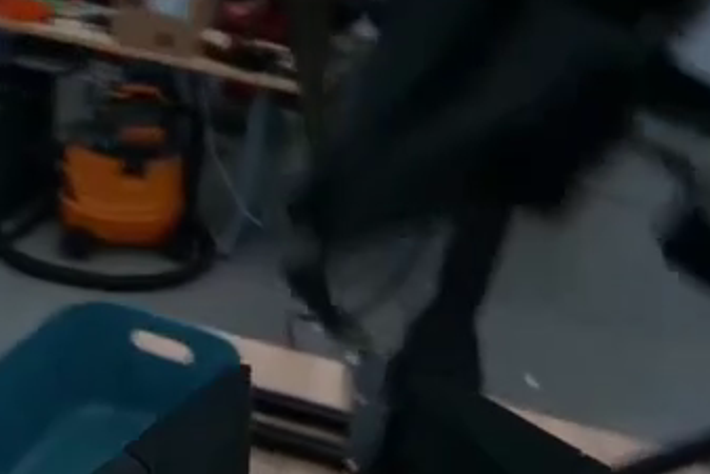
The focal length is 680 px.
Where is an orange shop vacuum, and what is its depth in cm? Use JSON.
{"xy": [127, 188], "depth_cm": 260.5}
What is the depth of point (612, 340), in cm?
268.3
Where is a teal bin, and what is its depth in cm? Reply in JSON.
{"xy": [13, 449], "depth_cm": 59.0}
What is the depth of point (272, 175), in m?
3.393
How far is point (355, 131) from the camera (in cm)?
16.4
